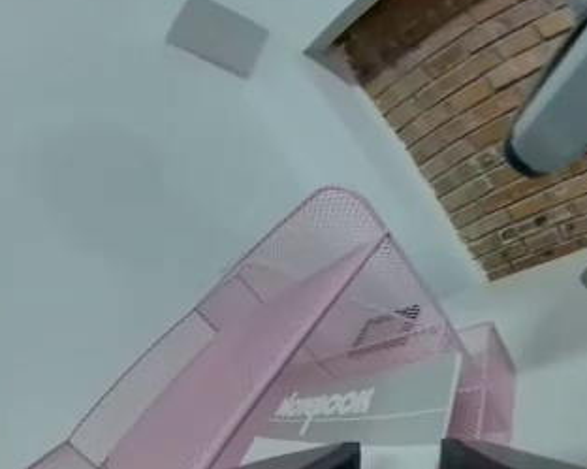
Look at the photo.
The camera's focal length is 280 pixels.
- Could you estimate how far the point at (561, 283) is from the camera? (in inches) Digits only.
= 10.8
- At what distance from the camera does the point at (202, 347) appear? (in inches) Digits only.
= 14.9
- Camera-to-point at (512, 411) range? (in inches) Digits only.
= 7.1
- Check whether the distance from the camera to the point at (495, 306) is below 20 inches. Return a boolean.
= True
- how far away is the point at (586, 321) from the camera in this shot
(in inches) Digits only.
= 7.7
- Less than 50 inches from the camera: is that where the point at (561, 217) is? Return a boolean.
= True
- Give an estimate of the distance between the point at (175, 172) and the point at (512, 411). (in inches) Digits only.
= 24.6
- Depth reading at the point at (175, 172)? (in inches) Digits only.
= 21.7
